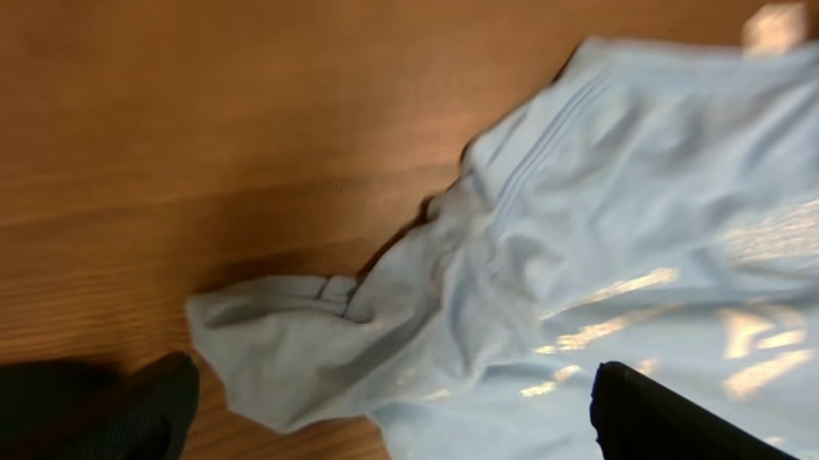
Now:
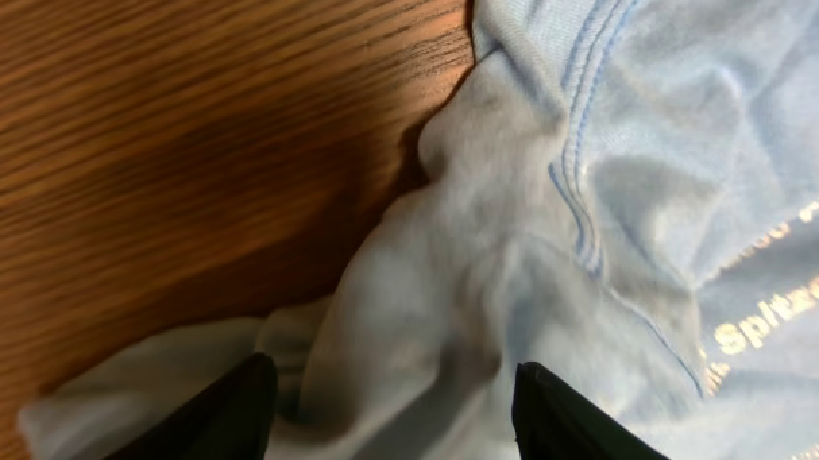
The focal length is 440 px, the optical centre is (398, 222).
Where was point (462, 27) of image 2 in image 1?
[458, 160]
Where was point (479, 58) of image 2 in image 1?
[462, 175]
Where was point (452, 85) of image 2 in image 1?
[451, 183]
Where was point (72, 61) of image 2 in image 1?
[280, 133]
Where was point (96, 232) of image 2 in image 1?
[259, 213]
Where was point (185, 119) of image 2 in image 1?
[322, 170]
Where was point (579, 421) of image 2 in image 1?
on the gripper
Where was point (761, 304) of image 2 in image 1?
[584, 324]
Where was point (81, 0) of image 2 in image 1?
[294, 110]
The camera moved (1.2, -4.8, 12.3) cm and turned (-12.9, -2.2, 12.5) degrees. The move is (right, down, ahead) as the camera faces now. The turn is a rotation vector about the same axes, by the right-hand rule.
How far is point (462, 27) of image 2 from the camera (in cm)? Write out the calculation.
Same point in image 1: (458, 160)
Lens distortion: small
Corrected for the turn = (458, 160) rotated by (12.9, 2.2, -12.5) degrees = (452, 39)
Disparity in y = 39 - 27 = 12 px
Pixels from centre = 39 - 222 = -183 px
Depth = (focal length * move down - pixels from centre * move ahead) / disparity = (440 * (-4.8) - (-183) * 12.3) / 12 = (-2112 - (-2250.9)) / 12 = 138.9 / 12 = 11.6 cm
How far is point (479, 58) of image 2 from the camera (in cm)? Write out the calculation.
Same point in image 1: (462, 175)
Lens distortion: small
Corrected for the turn = (462, 175) rotated by (12.9, 2.2, -12.5) degrees = (460, 55)
Disparity in x = 460 - 479 = -19 px
Pixels from centre = 460 - 398 = 62 px
Depth = (focal length * move right - pixels from centre * move ahead) / disparity = (440 * 1.2 - 62 * 12.3) / (-19) = (528 - 762.6) / (-19) = -234.6 / (-19) = 12.3 cm
